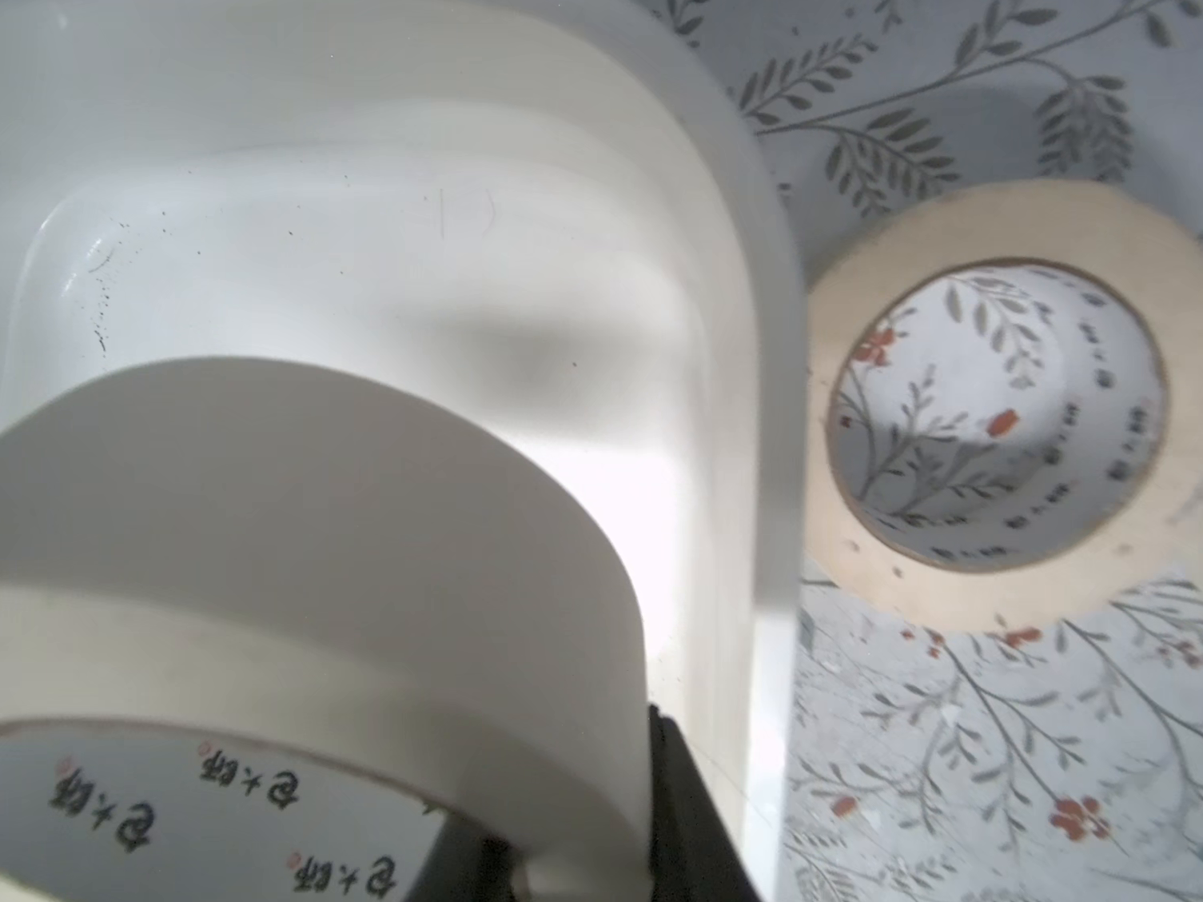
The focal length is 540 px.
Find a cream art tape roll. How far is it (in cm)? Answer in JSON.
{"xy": [1033, 373], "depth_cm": 17.2}
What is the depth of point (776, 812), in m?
0.12
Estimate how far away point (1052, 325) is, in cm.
16.7
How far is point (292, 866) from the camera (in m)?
0.10
